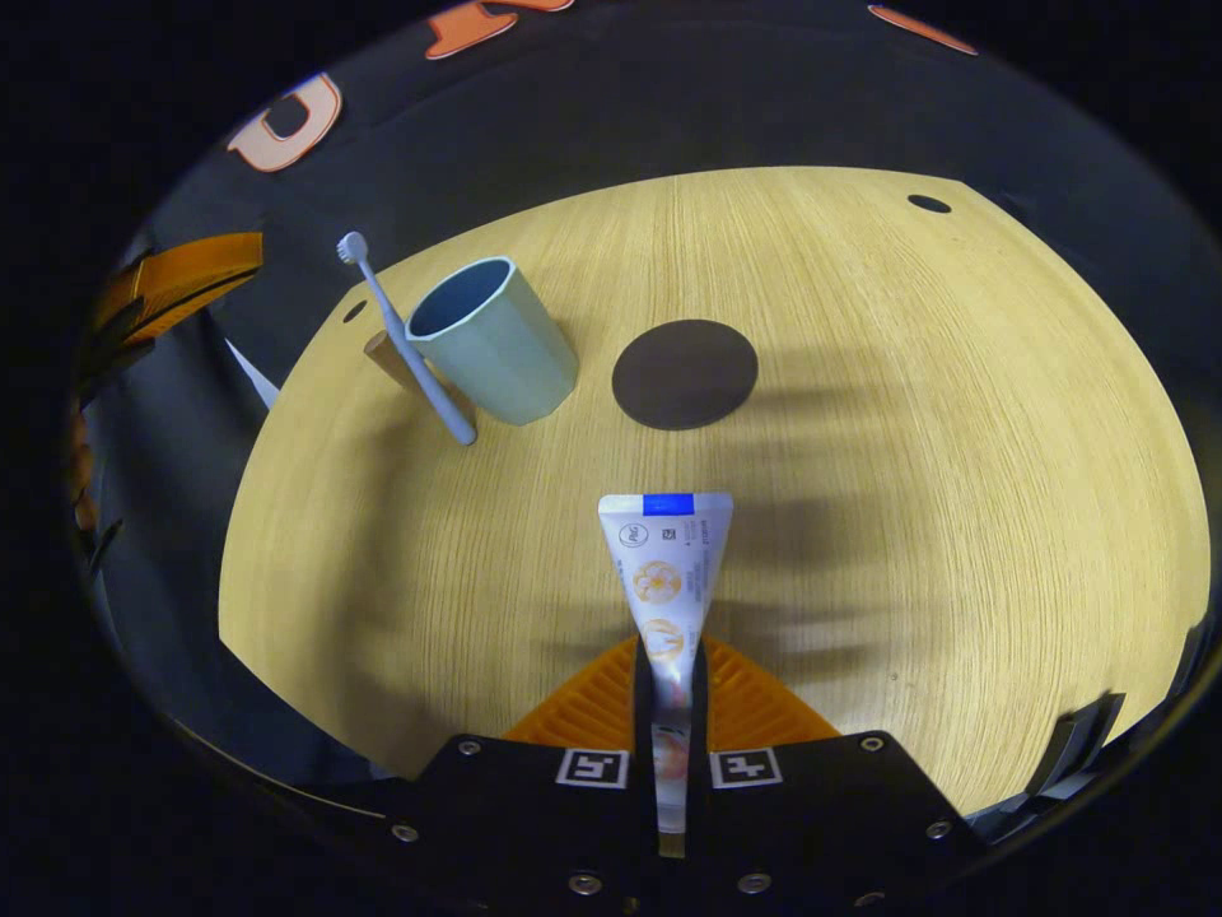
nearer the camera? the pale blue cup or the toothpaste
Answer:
The toothpaste
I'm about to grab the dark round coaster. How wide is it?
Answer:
9.0 cm
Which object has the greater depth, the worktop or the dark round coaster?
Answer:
The dark round coaster
